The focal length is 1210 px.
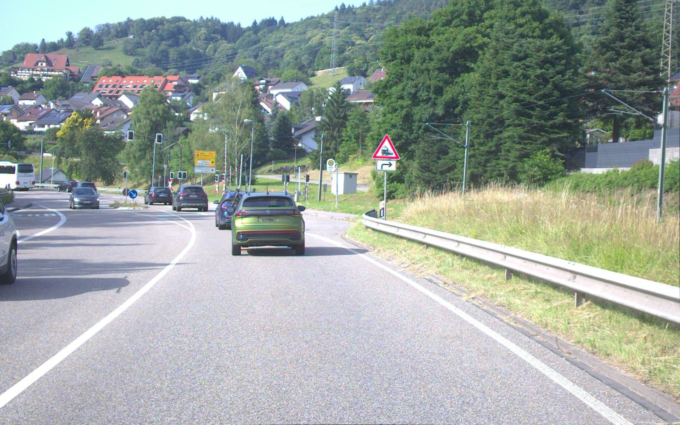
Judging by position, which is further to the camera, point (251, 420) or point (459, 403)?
point (459, 403)

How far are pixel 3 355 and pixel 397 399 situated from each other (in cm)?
418

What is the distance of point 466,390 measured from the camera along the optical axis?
9.36 meters

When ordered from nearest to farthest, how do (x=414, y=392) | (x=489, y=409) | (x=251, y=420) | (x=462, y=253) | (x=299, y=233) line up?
(x=251, y=420) → (x=489, y=409) → (x=414, y=392) → (x=462, y=253) → (x=299, y=233)

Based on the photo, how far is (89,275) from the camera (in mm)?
21562

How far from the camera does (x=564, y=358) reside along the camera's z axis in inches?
437

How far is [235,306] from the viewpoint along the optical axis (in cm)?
1589

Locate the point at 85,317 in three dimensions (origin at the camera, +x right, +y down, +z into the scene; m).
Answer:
(-3.03, 1.30, 14.55)

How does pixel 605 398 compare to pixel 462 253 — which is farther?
pixel 462 253

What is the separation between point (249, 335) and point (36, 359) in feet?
8.35

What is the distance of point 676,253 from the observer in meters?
16.3

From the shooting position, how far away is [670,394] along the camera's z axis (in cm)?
876

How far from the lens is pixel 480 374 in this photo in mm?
10061

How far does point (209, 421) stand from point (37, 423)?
111cm

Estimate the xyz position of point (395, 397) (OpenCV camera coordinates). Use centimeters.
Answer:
(43, 140, 904)

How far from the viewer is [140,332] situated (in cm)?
1299

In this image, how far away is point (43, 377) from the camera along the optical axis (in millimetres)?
9789

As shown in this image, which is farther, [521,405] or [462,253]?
[462,253]

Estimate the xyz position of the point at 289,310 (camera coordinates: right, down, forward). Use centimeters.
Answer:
(-61, 129, 1546)

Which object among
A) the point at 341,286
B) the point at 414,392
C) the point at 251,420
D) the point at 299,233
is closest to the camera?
the point at 251,420

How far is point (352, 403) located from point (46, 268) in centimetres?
1582

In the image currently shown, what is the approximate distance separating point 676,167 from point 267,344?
68409mm

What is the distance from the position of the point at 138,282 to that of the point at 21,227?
6.80 feet
